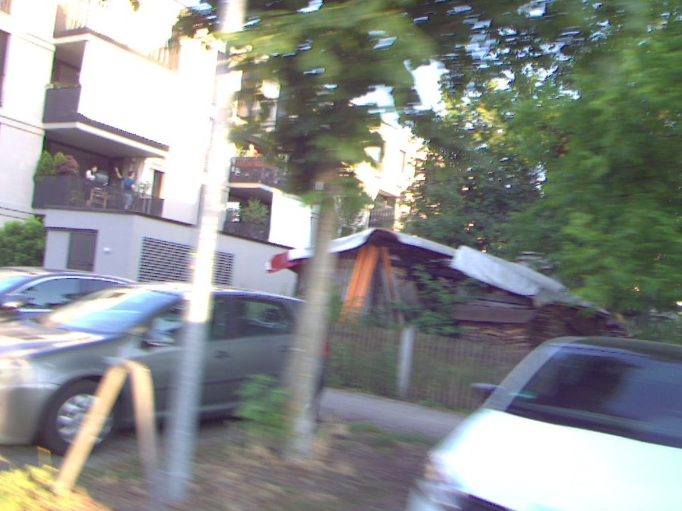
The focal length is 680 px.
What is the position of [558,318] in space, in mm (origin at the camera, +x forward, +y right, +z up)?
(13293, 4422, -1213)

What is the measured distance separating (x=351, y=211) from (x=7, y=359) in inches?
117

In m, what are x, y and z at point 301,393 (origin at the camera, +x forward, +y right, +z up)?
(5.47, -0.31, -1.07)

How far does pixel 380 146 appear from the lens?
5931 millimetres

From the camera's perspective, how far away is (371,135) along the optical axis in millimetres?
5445

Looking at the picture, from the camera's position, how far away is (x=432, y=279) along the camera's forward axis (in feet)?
53.1

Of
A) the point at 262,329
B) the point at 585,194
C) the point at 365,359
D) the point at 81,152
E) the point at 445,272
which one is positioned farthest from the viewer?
the point at 81,152

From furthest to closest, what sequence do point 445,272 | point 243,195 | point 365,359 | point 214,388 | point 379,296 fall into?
1. point 243,195
2. point 445,272
3. point 379,296
4. point 365,359
5. point 214,388

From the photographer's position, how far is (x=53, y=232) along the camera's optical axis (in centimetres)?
1706

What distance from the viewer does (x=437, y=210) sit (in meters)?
20.4

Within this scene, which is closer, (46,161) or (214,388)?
(214,388)

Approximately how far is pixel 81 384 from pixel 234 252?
463 inches

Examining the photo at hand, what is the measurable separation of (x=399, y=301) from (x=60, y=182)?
50.2ft

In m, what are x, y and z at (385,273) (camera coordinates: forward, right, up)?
(14.19, 0.96, -0.37)

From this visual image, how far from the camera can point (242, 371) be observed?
23.1ft

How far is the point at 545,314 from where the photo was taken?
1315cm

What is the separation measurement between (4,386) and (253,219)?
26.2m

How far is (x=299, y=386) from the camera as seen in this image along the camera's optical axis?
546 cm

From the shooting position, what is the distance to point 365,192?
5.76 m

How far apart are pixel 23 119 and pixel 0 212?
320 cm

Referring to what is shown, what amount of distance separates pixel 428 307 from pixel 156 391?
1044 cm

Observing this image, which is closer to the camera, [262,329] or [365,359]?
[262,329]

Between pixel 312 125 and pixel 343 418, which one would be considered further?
pixel 343 418
